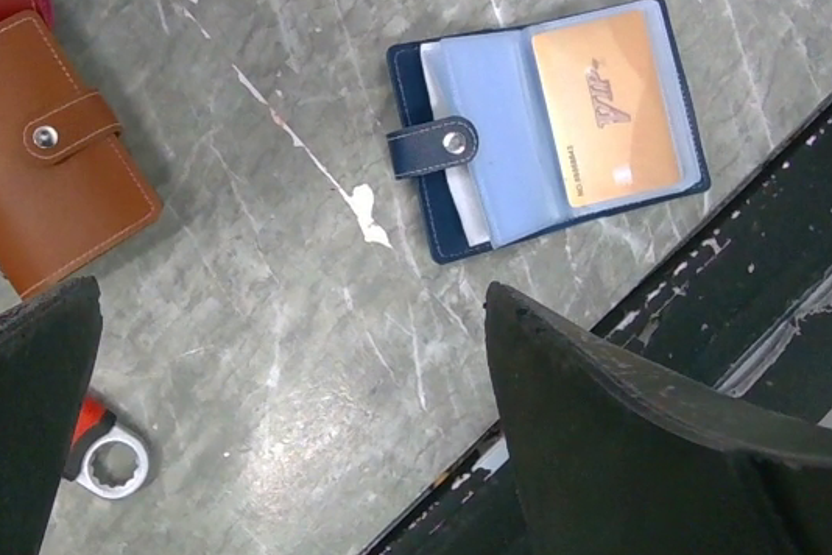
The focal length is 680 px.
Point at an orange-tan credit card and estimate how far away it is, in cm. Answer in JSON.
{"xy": [602, 86], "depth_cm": 32.2}
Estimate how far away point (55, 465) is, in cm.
12.4
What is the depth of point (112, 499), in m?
0.30
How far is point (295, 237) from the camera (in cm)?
32.4
